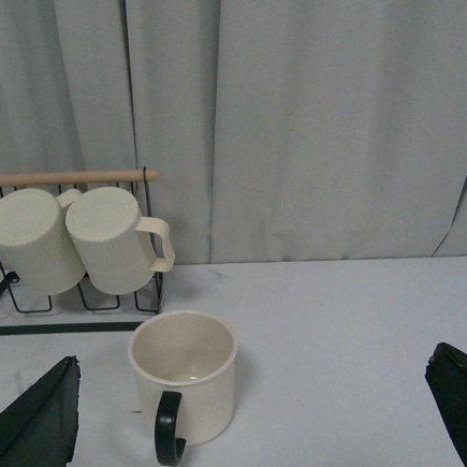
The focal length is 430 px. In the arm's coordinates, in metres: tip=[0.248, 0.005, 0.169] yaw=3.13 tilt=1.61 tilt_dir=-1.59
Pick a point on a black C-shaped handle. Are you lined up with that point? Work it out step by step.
Black C-shaped handle: pixel (166, 425)
Going straight down, the gripper lands: below the picture
Gap right in the picture ≈ -0.040 m
Gap up in the picture ≈ 0.148 m
Picture right, in the arm's axes = (cos(yaw), sin(yaw)) = (cos(3.13), sin(3.13)) = (-1.000, 0.012)
Picture up, in the arm's axes = (-sin(yaw), cos(yaw)) = (-0.012, -1.000)
Move = gap right · picture right + gap up · picture up = -0.040 · (-1.000, 0.012) + 0.148 · (-0.012, -1.000) = (0.038, -0.148) m
Goal = tip + move = (0.248, 0.005) + (0.038, -0.148) = (0.286, -0.143) m
Distance to move = √(0.038² + (-0.148)²) = 0.153 m
Lined up (within 0.02 m)? 0.153 ≥ 0.02, so no
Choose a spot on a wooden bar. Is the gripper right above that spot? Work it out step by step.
Wooden bar: pixel (52, 179)
Going straight down, the gripper lands: below the picture
Gap right in the picture ≈ -0.181 m
Gap up in the picture ≈ 0.393 m
Picture right, in the arm's axes = (cos(yaw), sin(yaw)) = (cos(3.13), sin(3.13)) = (-1.000, 0.012)
Picture up, in the arm's axes = (-sin(yaw), cos(yaw)) = (-0.012, -1.000)
Move = gap right · picture right + gap up · picture up = -0.181 · (-1.000, 0.012) + 0.393 · (-0.012, -1.000) = (0.176, -0.395) m
Goal = tip + move = (0.248, 0.005) + (0.176, -0.395) = (0.424, -0.390) m
Distance to move = √(0.176² + (-0.395)²) = 0.432 m
Lined up (within 0.02 m)? 0.432 ≥ 0.02, so no
